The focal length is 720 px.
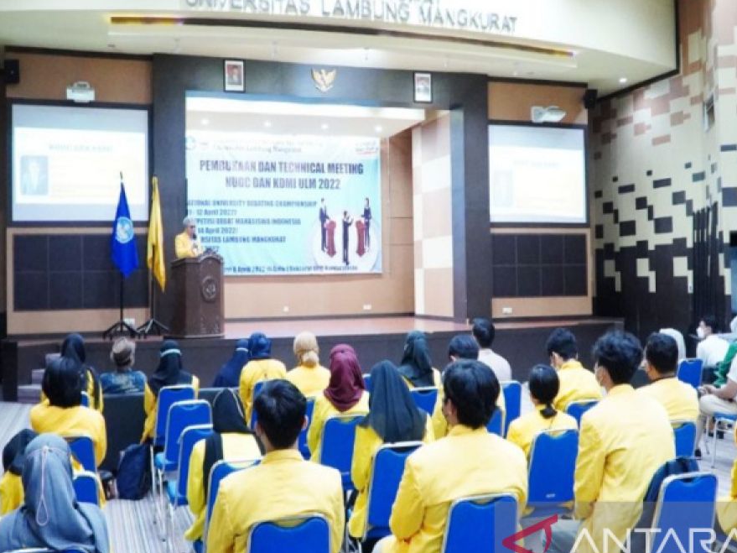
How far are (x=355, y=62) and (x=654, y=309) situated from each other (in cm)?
617

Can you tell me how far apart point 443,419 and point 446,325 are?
25.0 ft

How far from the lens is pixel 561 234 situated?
1177cm

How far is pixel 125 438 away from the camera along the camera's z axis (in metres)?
4.96

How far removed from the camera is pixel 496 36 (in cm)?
924

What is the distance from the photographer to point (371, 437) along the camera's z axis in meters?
3.14

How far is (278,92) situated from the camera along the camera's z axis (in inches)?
393

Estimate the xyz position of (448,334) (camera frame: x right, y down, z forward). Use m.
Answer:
(1.07, 0.77, 9.70)

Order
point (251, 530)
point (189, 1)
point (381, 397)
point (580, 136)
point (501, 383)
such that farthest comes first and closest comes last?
1. point (580, 136)
2. point (189, 1)
3. point (501, 383)
4. point (381, 397)
5. point (251, 530)

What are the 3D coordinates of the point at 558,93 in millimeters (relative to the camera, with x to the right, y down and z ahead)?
(3081, -2967, 11704)

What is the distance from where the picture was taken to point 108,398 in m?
4.87

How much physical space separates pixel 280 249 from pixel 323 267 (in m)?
0.81

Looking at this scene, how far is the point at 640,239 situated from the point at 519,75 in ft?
11.2

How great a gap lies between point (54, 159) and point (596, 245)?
9.15 meters

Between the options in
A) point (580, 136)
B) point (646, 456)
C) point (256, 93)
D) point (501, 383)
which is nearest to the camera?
point (646, 456)

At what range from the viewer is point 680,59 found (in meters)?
11.0

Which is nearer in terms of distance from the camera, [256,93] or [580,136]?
[256,93]

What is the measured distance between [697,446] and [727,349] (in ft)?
4.07

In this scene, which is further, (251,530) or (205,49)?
(205,49)

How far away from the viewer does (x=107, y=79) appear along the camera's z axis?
939 centimetres

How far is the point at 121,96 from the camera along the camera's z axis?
371 inches

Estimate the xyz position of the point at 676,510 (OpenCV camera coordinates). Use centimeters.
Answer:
(101, 77, 244)

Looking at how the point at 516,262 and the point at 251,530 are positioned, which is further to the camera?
the point at 516,262
